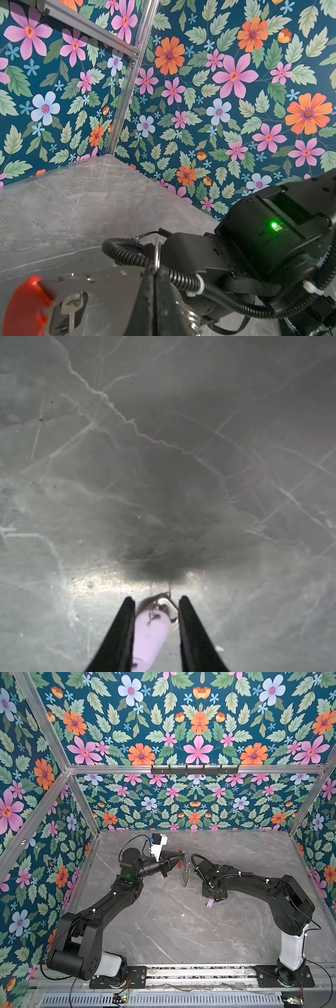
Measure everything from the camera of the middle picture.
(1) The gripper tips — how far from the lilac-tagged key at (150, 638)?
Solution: Roughly 0.038 metres.
